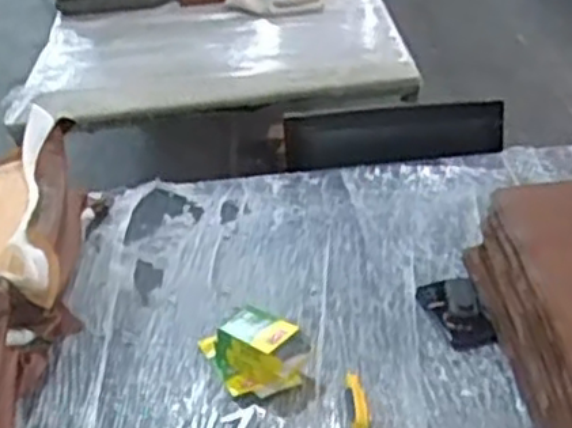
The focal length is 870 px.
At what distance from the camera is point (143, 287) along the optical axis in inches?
61.28

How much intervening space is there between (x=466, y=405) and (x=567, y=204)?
0.407 meters

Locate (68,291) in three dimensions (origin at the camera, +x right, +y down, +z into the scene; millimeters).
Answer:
(-401, 144, 1610)

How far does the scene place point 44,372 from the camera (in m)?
1.394

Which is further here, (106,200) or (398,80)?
(398,80)

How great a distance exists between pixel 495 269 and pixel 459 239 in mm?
153

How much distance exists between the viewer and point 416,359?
1.340m

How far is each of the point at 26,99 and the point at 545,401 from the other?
1.905m

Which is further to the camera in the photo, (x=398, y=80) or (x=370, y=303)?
(x=398, y=80)

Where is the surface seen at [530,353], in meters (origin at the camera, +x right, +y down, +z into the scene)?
(0.360, 0.206, 1.269)

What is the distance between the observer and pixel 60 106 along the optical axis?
2.622 meters

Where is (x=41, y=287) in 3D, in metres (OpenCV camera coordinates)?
(-0.393, 0.119, 1.403)

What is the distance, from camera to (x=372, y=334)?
4.599 feet

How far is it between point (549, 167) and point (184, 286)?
2.648 ft

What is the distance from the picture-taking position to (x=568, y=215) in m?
1.415

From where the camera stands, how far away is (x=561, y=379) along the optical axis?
3.764 feet

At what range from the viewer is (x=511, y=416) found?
122.1 centimetres

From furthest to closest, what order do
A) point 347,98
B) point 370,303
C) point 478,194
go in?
1. point 347,98
2. point 478,194
3. point 370,303

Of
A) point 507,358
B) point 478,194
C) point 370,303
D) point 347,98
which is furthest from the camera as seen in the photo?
point 347,98

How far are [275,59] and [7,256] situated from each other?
1573 millimetres

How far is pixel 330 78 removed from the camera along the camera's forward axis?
2.637m

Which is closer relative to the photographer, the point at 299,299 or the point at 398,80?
the point at 299,299

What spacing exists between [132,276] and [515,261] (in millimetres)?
675
